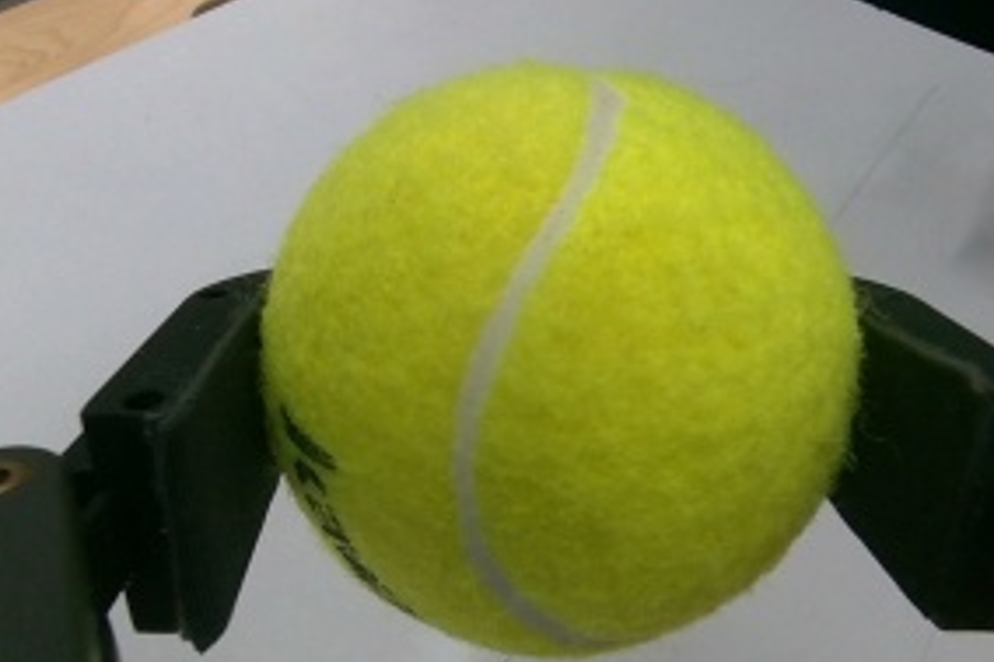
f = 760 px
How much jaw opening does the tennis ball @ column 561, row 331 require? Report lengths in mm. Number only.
54
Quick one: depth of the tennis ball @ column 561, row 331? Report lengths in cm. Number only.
5.6
